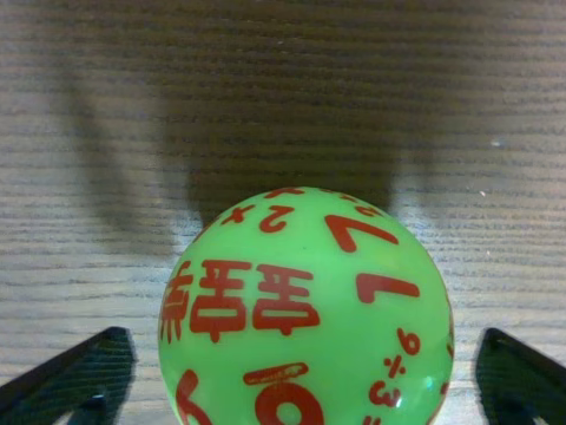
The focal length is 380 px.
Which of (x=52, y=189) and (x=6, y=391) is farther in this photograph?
(x=52, y=189)

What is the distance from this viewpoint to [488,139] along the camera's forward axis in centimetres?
10.9

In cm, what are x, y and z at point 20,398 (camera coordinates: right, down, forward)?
(-4.3, 3.0, 6.4)

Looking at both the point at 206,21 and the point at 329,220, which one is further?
the point at 206,21

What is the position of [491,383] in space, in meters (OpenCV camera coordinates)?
(0.051, 0.042, 0.092)

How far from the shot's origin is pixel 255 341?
0.205ft

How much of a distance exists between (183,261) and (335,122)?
0.056 m

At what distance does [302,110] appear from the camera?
105 mm

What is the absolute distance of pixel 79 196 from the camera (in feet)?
0.374

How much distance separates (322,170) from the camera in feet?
0.367

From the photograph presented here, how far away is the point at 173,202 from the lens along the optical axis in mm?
115

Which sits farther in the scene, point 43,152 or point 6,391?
point 43,152

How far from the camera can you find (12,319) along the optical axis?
131 millimetres

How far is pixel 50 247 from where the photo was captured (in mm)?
120

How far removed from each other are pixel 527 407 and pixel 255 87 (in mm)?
97

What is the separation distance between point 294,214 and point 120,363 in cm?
5.7

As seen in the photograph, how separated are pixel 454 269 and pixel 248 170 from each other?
0.249 ft
